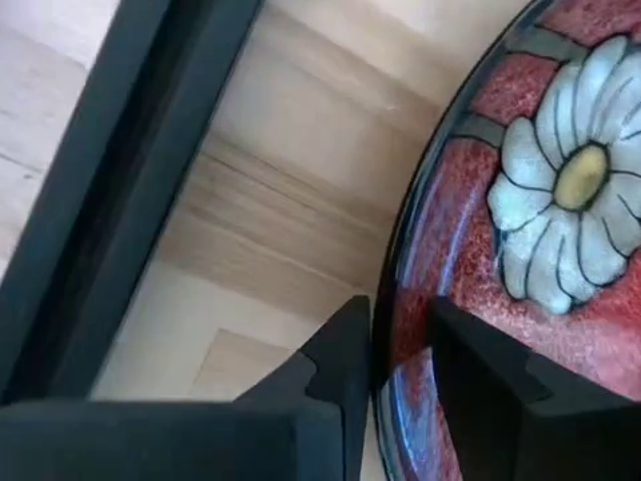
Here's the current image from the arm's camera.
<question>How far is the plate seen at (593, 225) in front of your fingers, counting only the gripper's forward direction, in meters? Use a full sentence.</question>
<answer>The approach depth from the fingertips to the plate seen at (593, 225) is about 0.023 m.</answer>
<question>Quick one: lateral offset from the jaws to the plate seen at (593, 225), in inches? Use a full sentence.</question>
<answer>The TCP must translate sideways to align with the plate seen at (593, 225), by 2.2 in to the right.</answer>
